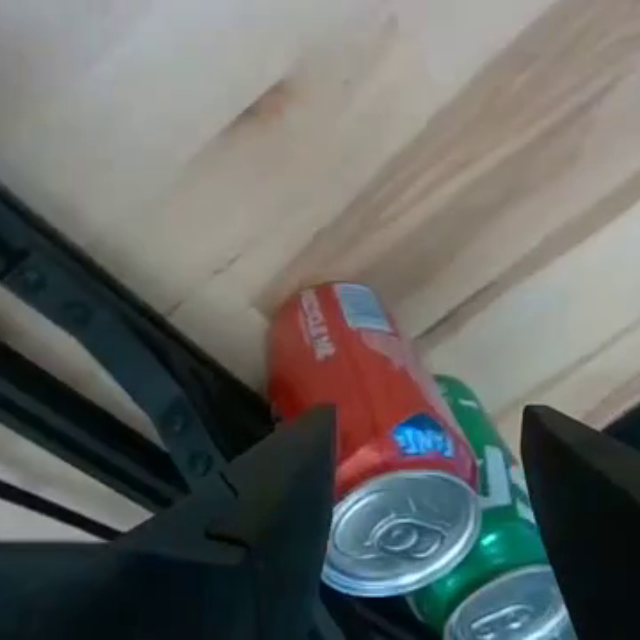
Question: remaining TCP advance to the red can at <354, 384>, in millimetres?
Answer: 80 millimetres

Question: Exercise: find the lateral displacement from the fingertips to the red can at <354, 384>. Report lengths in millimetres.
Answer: left 17 millimetres

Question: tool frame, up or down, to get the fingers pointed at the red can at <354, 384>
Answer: down

